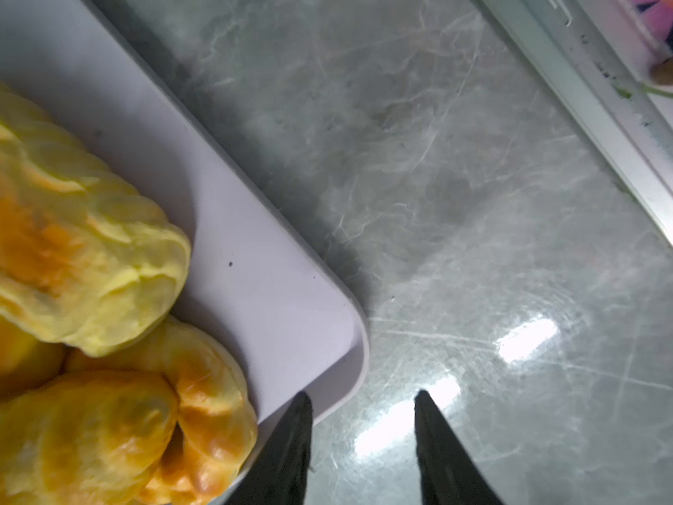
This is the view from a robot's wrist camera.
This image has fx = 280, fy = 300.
Estimate the true distance between the spot at (285,300) and the spot at (408,381).
(a) 112mm (b) 71mm
=> (b) 71mm
What's the camera depth reading for the spot at (408,381)?
(a) 139mm (b) 198mm
=> (a) 139mm
Given the spot at (37,271) and the spot at (305,339), return the one closer to the camera.
(a) the spot at (305,339) (b) the spot at (37,271)
=> (b) the spot at (37,271)
What depth would a depth sensor at the camera report for the spot at (250,91)?
(a) 57mm (b) 121mm
=> (b) 121mm
